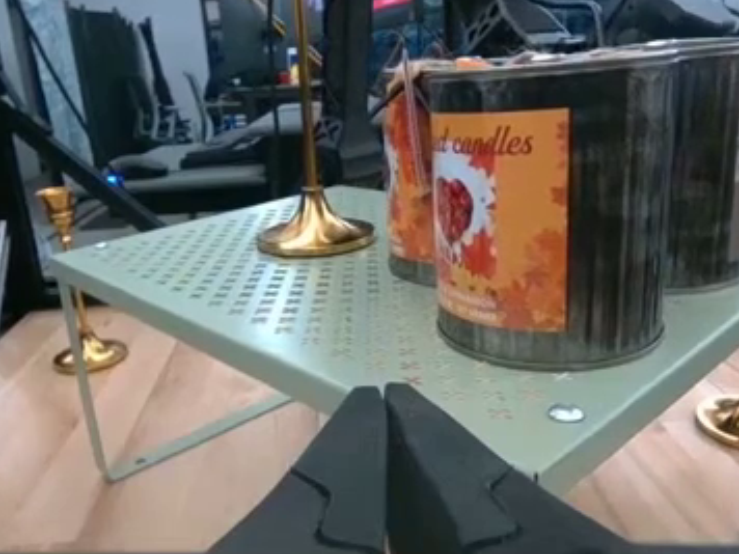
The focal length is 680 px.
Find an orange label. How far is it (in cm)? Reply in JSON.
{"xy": [501, 150], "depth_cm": 17.0}
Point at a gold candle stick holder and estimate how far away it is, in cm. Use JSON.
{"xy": [727, 416], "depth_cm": 44.2}
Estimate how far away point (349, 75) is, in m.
0.669
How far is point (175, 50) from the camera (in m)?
3.332
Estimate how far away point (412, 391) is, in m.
0.103
